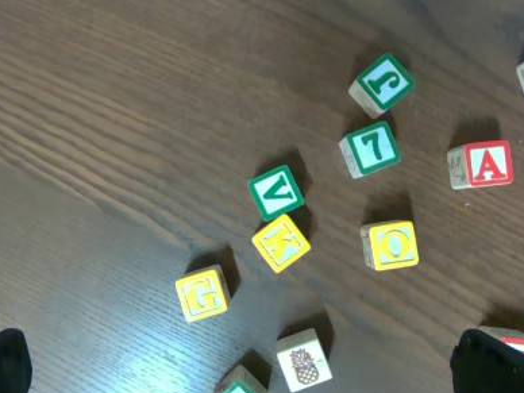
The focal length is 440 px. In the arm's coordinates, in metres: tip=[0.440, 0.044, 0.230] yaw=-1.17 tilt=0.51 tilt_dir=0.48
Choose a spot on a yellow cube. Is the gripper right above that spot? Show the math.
Yellow cube: at (282, 246)
Where the gripper would land: (247, 261)
Error right in the picture ~ 0.024 m
Error up in the picture ~ 0.013 m
Picture right, in the arm's axes = (cos(yaw), sin(yaw)) = (cos(-1.17), sin(-1.17)) = (0.390, -0.921)
Picture up, in the arm's axes = (-sin(yaw), cos(yaw)) = (0.921, 0.390)
Move = error right * picture right + error up * picture up = 0.024 * (0.390, -0.921) + 0.013 * (0.921, 0.390) = (0.021, -0.017) m
Goal = tip + move = (0.440, 0.044) + (0.021, -0.017) = (0.461, 0.027) m
Distance to move = sqrt(0.021**2 + (-0.017)**2) = 0.027 m
Lined up (within 0.02 m)? 0.027 >= 0.02, so no
